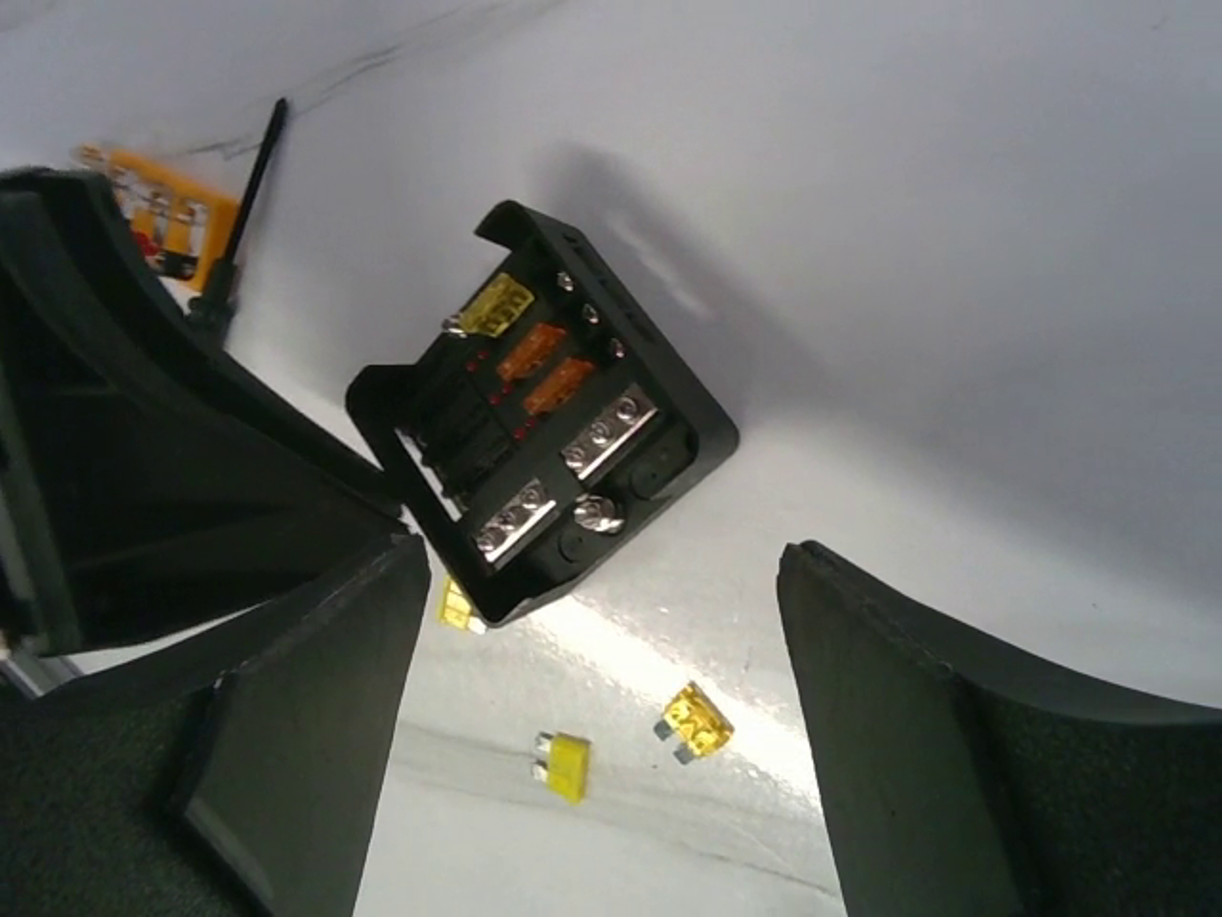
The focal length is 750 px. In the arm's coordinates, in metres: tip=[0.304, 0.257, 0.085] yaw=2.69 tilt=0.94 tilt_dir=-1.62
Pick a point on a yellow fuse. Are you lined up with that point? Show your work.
Yellow fuse: pixel (701, 726)
Going straight down, the gripper lands at: (718, 518)
Gap right in the image ~ -0.005 m
Gap up in the image ~ -0.061 m
Image right, in the arm's axes = (cos(yaw), sin(yaw)) = (cos(2.69), sin(2.69)) = (-0.900, 0.436)
Image up, in the arm's axes = (-sin(yaw), cos(yaw)) = (-0.436, -0.900)
Move = gap right * image right + gap up * image up = -0.005 * (-0.900, 0.436) + (-0.061) * (-0.436, -0.900) = (0.031, 0.053) m
New position = tip + move = (0.304, 0.257) + (0.031, 0.053) = (0.335, 0.310) m
Length of the move = sqrt(0.031**2 + 0.053**2) = 0.061 m
Lined up (within 0.02 m)? 0.061 >= 0.02, so no
